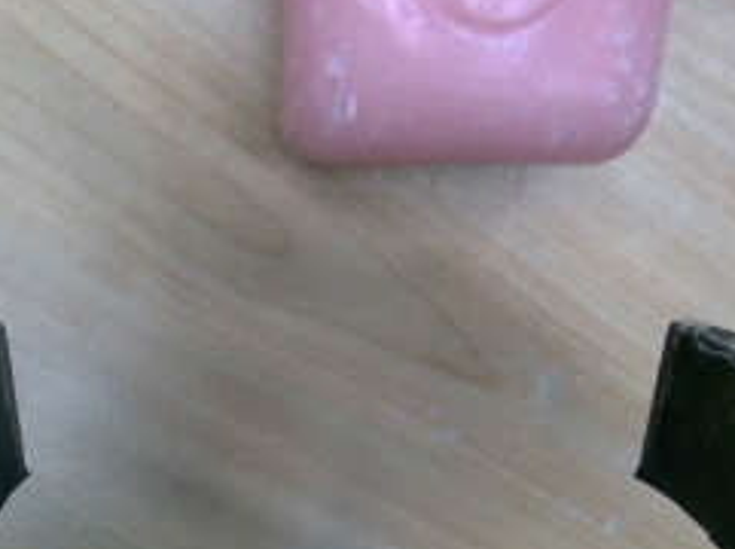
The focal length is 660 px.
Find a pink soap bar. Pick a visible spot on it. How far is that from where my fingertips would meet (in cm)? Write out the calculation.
Where the fingertips would meet: pixel (346, 376), depth ≈ 11.2 cm
Pink soap bar: pixel (465, 59), depth ≈ 8.1 cm
Forward = object depth - fingertip depth = 8.1 - 11.2 = -3.1 cm
Right of the fingertips ≈ 1.2 cm
Down from the fingertips ≈ -4.1 cm
Straight-line distance = √(forward² + right² + down²) = √((-3.1)² + 1.2² + (-4.1)²) = 5.3 cm
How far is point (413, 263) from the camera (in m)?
0.119
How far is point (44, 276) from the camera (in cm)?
11.8
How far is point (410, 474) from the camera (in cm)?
13.2
